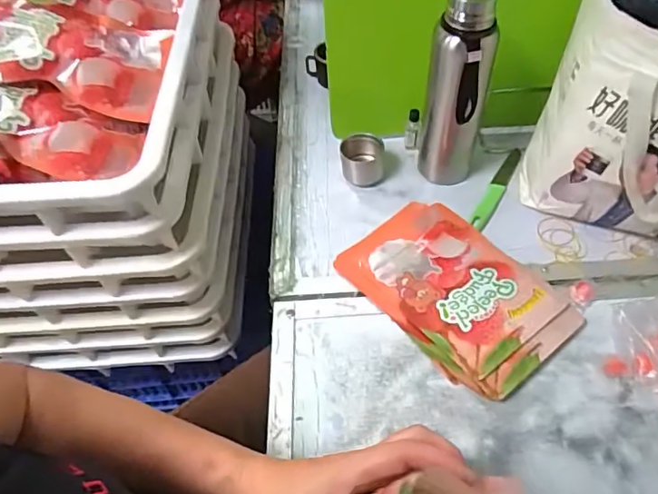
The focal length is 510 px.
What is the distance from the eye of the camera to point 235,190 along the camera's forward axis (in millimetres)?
866

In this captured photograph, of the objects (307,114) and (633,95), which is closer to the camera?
(633,95)

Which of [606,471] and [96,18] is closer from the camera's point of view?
[606,471]

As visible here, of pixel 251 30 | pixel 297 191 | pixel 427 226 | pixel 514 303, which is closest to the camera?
pixel 514 303

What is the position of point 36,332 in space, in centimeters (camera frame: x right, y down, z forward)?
(-38.4, 11.3, 70.5)

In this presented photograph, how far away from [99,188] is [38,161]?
7.9 cm

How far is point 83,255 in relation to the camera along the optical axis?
59.1cm

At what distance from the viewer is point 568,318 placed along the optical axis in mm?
571

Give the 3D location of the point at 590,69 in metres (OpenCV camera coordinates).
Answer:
(0.282, -0.191, 0.535)

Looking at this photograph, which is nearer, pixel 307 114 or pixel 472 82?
pixel 472 82

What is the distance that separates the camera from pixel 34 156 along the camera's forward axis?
515 mm

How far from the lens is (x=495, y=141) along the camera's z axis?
77.3cm

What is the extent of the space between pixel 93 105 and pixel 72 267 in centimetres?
17.7

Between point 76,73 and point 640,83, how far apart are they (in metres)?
0.58

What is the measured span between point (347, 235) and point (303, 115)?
0.851ft

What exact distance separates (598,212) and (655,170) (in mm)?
98

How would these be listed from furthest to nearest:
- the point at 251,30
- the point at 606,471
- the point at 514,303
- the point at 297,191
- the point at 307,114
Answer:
the point at 251,30 > the point at 307,114 > the point at 297,191 > the point at 514,303 > the point at 606,471

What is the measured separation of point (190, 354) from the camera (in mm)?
784

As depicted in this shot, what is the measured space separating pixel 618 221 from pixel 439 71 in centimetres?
29.4

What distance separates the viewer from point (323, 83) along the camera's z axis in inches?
34.95

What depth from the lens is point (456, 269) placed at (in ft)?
2.05

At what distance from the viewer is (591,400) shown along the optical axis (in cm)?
52.7

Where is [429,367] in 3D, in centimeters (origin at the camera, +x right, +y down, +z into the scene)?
(11.2, 13.3, 56.2)
